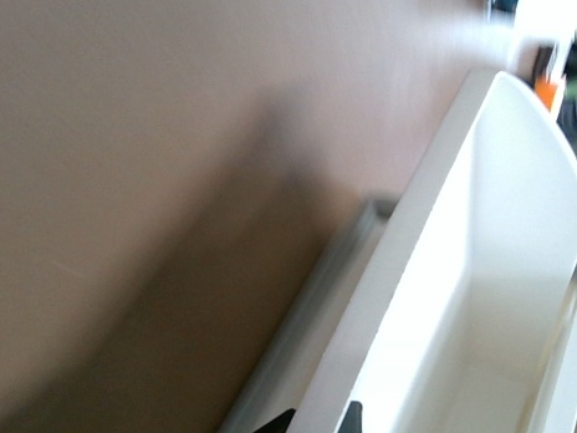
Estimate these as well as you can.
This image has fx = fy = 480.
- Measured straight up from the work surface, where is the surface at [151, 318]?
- 0.000 meters
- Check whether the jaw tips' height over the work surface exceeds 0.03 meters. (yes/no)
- Yes
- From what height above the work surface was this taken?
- 0.123 meters
